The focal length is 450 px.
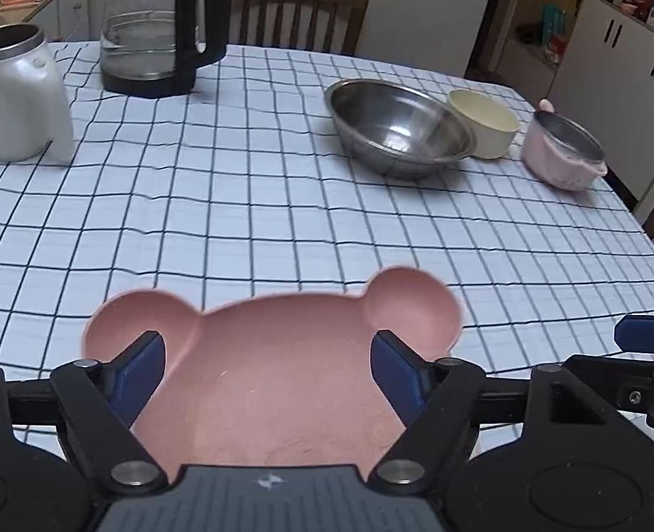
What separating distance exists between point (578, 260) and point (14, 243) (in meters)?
0.58

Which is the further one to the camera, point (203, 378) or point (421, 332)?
point (421, 332)

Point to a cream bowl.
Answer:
(485, 121)

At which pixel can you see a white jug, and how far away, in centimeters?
(16,96), 32.5 centimeters

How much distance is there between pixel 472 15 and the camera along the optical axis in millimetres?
1311

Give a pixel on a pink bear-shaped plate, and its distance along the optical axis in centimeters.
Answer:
(274, 372), 27.3 centimeters

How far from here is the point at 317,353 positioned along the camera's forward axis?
0.931 feet

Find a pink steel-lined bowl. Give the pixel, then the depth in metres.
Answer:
(562,150), 0.525 metres

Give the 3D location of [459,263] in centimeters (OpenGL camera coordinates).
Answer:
(12.9, 0.1, -42.6)

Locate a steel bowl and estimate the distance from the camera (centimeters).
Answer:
(398, 126), 56.9 centimeters

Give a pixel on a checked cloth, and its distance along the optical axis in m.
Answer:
(212, 203), 0.409 m

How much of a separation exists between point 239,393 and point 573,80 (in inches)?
109.54

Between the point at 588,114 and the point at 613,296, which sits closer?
the point at 613,296

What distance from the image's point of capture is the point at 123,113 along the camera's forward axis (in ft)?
1.58

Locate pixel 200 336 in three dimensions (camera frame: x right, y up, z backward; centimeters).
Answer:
(-7.3, -4.2, -25.6)

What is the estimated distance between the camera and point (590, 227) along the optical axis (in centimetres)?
53.7

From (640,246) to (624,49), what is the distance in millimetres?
2053

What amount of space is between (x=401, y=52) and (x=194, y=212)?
1.24 meters

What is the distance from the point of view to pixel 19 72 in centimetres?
31.3

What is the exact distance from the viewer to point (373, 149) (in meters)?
0.46

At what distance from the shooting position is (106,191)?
38.6cm

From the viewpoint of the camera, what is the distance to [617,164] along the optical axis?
203.6 cm

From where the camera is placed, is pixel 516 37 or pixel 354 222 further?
pixel 516 37
